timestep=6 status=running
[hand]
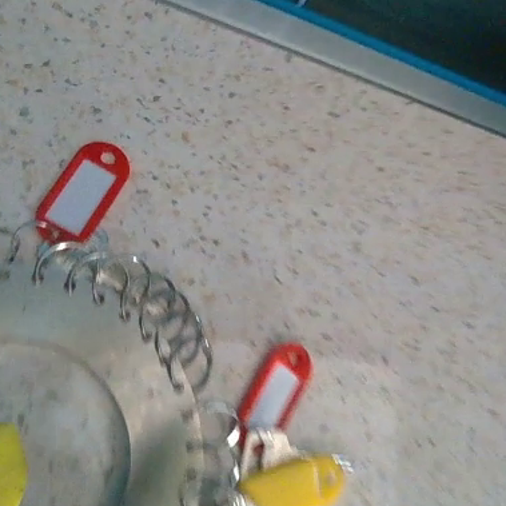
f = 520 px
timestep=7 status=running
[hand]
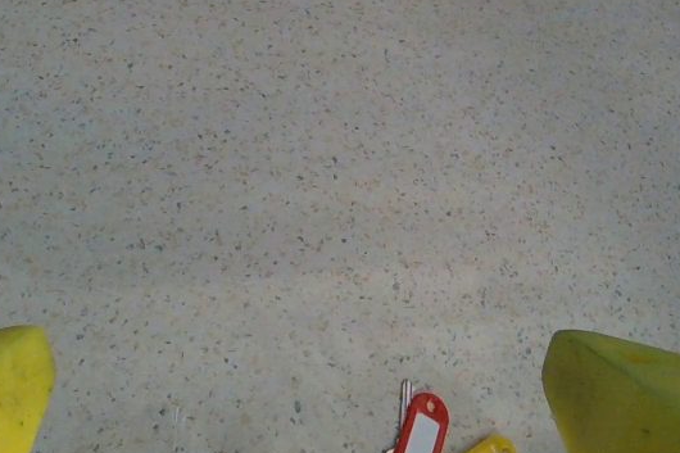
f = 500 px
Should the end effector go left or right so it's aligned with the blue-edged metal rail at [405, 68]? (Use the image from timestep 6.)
Right.

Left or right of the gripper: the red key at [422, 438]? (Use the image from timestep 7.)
Right.

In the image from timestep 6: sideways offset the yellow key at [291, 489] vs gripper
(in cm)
Right: 0.6 centimetres.

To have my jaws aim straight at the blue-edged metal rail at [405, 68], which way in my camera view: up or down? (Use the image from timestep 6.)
Up.

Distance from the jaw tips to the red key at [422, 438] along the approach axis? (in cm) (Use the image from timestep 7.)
9.5 centimetres.

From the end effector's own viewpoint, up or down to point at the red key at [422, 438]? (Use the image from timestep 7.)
Down.

